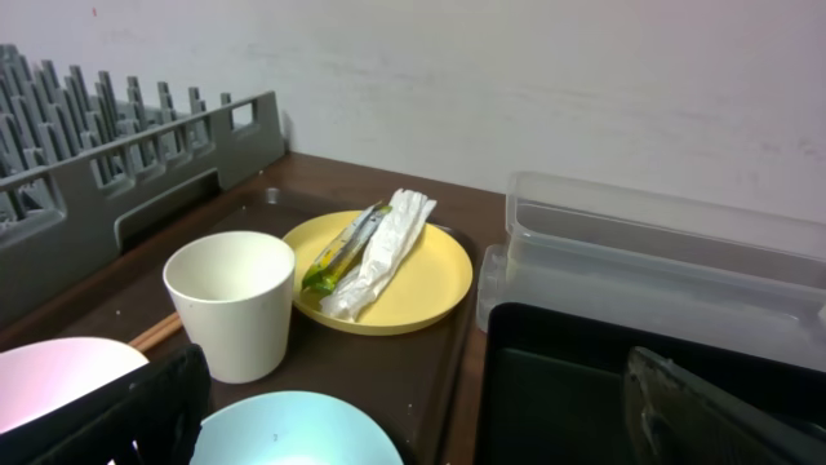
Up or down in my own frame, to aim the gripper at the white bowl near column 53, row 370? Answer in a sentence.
To aim directly at the white bowl near column 53, row 370, the end effector must shift, in its own frame, down.
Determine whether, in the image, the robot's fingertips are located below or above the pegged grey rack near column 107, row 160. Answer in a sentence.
The robot's fingertips appear below the pegged grey rack near column 107, row 160 in the image.
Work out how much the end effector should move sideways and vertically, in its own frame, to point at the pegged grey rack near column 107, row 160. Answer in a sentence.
It's 27.3 cm to the left and 2.7 cm down in the gripper's frame.
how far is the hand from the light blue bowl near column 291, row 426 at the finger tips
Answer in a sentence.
I estimate 17.2 cm.
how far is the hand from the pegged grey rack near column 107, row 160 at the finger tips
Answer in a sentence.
I estimate 40.1 cm.
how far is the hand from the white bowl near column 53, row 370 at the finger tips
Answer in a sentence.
I estimate 24.6 cm.
